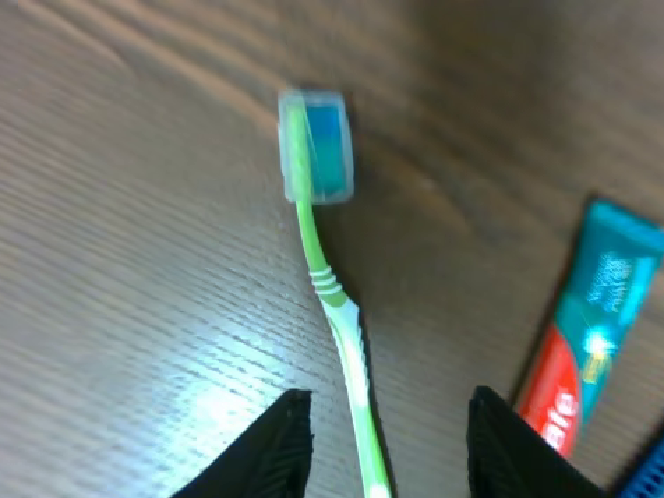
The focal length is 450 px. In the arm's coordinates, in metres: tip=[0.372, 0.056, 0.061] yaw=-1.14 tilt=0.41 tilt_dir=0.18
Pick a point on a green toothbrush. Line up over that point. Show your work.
Green toothbrush: pixel (314, 148)
Where the gripper would land: (354, 334)
Offset right in the picture ≈ -0.015 m
Offset up in the picture ≈ 0.064 m
Picture right, in the arm's axes = (cos(yaw), sin(yaw)) = (cos(-1.14), sin(-1.14)) = (0.418, -0.909)
Picture up, in the arm's axes = (-sin(yaw), cos(yaw)) = (0.909, 0.418)
Move = offset right * picture right + offset up * picture up = -0.015 * (0.418, -0.909) + 0.064 * (0.909, 0.418) = (0.052, 0.040) m
New position = tip + move = (0.372, 0.056) + (0.052, 0.040) = (0.424, 0.096) m
Distance to move = sqrt(0.052^2 + 0.040^2) = 0.066 m
Lined up before the move (within 0.02 m)? 0.066 >= 0.02, so no
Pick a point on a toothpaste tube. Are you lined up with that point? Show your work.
Toothpaste tube: pixel (624, 243)
Where the gripper would land: (354, 334)
Offset right in the picture ≈ 0.099 m
Offset up in the picture ≈ 0.034 m
Picture right, in the arm's axes = (cos(yaw), sin(yaw)) = (cos(-1.14), sin(-1.14)) = (0.418, -0.909)
Picture up, in the arm's axes = (-sin(yaw), cos(yaw)) = (0.909, 0.418)
Move = offset right * picture right + offset up * picture up = 0.099 * (0.418, -0.909) + 0.034 * (0.909, 0.418) = (0.072, -0.076) m
New position = tip + move = (0.372, 0.056) + (0.072, -0.076) = (0.444, -0.020) m
Distance to move = sqrt(0.072^2 + (-0.076)^2) = 0.105 m
Lined up (within 0.02 m)? 0.105 >= 0.02, so no
